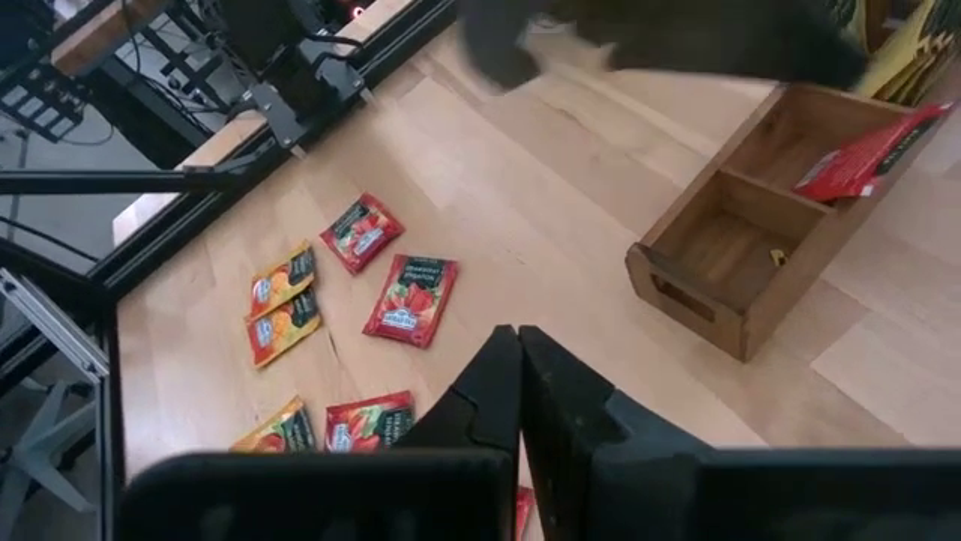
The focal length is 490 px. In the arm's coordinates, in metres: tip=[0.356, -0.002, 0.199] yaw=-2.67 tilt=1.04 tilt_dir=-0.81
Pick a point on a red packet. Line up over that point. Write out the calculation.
Red packet: at (409, 310)
Spot straight below the gripper: (665, 503)
Error right in the picture ≈ -0.166 m
Error up in the picture ≈ 0.152 m
Picture right, in the arm's axes = (cos(yaw), sin(yaw)) = (cos(-2.67), sin(-2.67)) = (-0.891, -0.454)
Picture up, in the arm's axes = (-sin(yaw), cos(yaw)) = (0.454, -0.891)
Move = error right × picture right + error up × picture up = -0.166 × (-0.891, -0.454) + 0.152 × (0.454, -0.891) = (0.217, -0.060) m
New position = tip + move = (0.356, -0.002) + (0.217, -0.060) = (0.573, -0.062) m
Length of the move = √(0.217² + (-0.060)²) = 0.225 m
Lined up to begin with (within 0.02 m)? 0.225 ≥ 0.02, so no
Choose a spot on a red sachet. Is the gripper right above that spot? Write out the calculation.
Red sachet: at (368, 423)
Spot straight below the gripper: (665, 503)
Error right in the picture ≈ -0.196 m
Error up in the picture ≈ 0.066 m
Picture right, in the arm's axes = (cos(yaw), sin(yaw)) = (cos(-2.67), sin(-2.67)) = (-0.891, -0.454)
Picture up, in the arm's axes = (-sin(yaw), cos(yaw)) = (0.454, -0.891)
Move = error right × picture right + error up × picture up = -0.196 × (-0.891, -0.454) + 0.066 × (0.454, -0.891) = (0.205, 0.030) m
New position = tip + move = (0.356, -0.002) + (0.205, 0.030) = (0.561, 0.028) m
Length of the move = √(0.205² + 0.030²) = 0.207 m
Lined up (within 0.02 m)? 0.207 ≥ 0.02, so no
